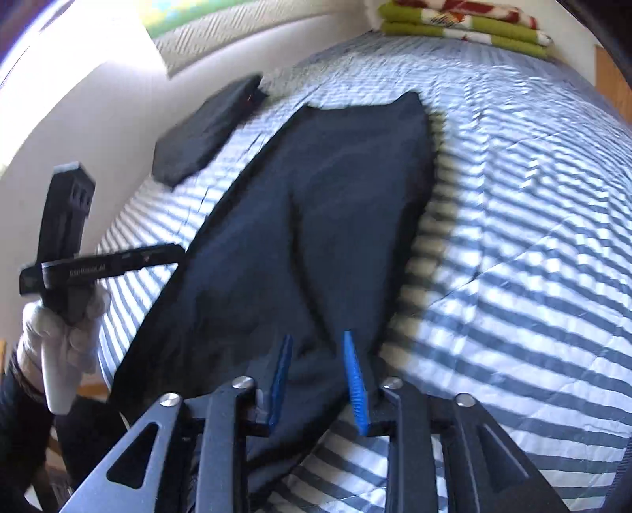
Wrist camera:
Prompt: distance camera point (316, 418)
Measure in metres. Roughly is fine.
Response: 0.12 metres

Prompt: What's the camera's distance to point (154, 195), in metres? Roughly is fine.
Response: 0.41 metres

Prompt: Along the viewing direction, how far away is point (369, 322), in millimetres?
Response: 137 millimetres

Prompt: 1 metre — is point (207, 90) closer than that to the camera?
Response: yes

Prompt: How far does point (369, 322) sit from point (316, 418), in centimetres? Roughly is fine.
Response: 6 centimetres

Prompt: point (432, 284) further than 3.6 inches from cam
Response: yes

